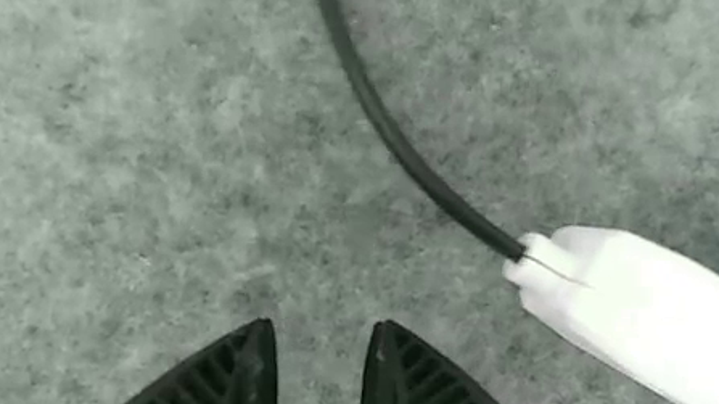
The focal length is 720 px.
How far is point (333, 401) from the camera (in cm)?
14.6
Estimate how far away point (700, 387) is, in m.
0.12
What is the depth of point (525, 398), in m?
0.15
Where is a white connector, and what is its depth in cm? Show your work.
Location: (652, 313)
Edge pixels: (647, 385), (714, 273)
Size in pixels = sqrt((714 - 647)^2 + (385 - 273)^2) = 131 px
True size ≈ 2.2 cm
Distance = focal length * true size / size in pixels = 720 * 2.2 / 131 = 12.1 cm
